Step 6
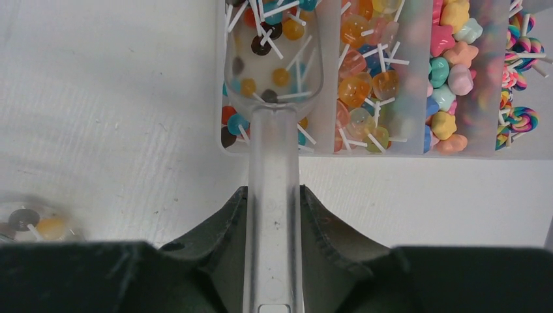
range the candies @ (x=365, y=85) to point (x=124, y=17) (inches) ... 7
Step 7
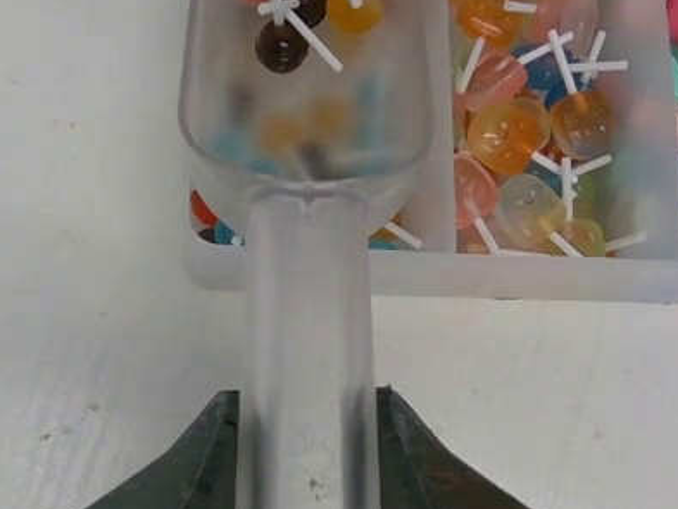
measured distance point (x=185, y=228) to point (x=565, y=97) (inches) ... 5
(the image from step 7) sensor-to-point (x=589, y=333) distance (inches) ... 11
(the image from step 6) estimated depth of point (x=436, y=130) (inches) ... 9
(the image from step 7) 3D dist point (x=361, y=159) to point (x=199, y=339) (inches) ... 4
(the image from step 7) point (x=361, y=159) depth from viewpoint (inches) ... 6
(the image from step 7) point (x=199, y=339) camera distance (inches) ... 9
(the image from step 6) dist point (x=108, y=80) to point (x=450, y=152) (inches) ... 11
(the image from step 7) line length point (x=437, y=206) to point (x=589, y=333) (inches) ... 4
